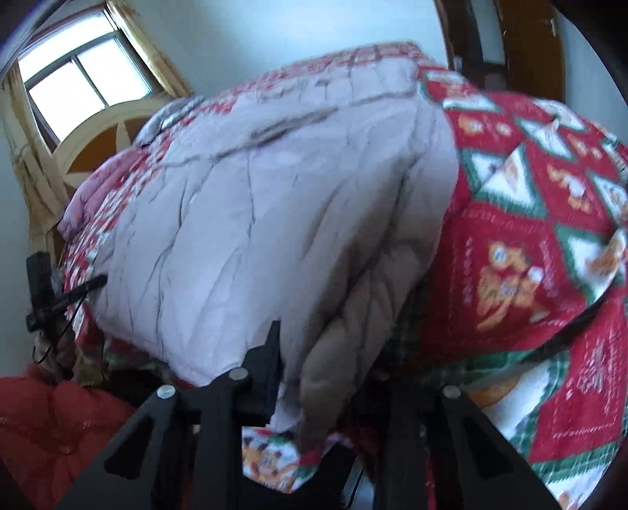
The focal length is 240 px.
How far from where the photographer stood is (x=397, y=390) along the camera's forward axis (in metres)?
0.066

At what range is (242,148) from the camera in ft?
0.791

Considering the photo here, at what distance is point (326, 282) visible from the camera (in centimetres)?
8.9

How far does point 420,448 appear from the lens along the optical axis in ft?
0.140

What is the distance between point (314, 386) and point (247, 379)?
2.2cm

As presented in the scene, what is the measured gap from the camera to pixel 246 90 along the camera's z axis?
0.865 meters

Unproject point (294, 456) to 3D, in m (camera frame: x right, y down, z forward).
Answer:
(-0.009, 0.128, 0.125)

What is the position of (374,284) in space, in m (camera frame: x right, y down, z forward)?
(0.026, 0.007, 0.092)

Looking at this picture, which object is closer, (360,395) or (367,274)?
(360,395)

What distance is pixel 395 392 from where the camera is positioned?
6.5 cm

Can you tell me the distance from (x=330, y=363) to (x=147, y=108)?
2.232 meters

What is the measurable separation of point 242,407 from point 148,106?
2254mm

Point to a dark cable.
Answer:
[76,311]

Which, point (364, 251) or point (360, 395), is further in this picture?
point (364, 251)

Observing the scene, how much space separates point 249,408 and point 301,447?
0.117ft

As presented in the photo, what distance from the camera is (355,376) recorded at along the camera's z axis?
0.250 feet

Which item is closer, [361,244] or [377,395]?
[377,395]

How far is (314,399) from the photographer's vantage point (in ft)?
0.234
